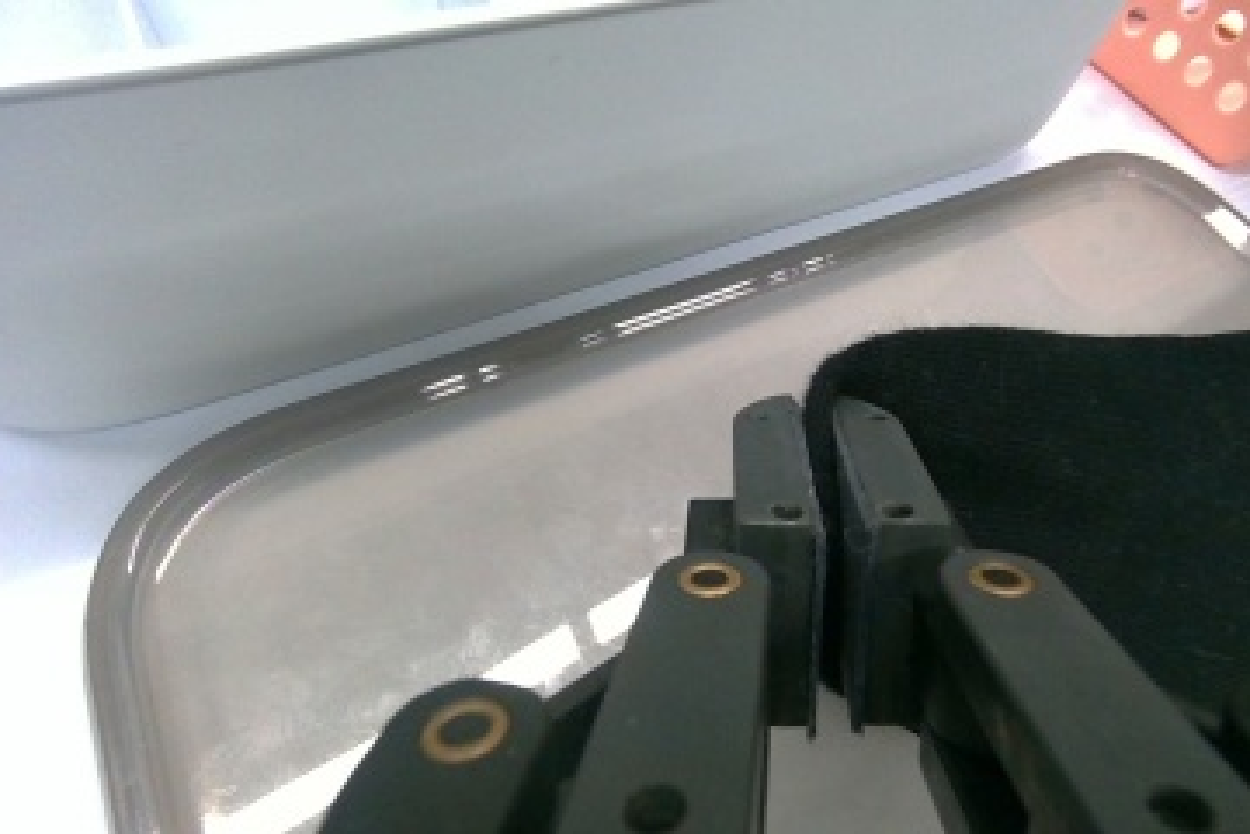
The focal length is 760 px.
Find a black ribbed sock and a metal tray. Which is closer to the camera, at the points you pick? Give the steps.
Black ribbed sock: pixel (1217, 470), depth ≈ 17.8 cm
Metal tray: pixel (407, 536), depth ≈ 14.6 cm
Comparison: 14.6 < 17.8
Closer to the camera: metal tray
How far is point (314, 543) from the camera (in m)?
0.142
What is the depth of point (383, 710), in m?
0.129
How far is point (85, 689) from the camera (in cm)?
12.3
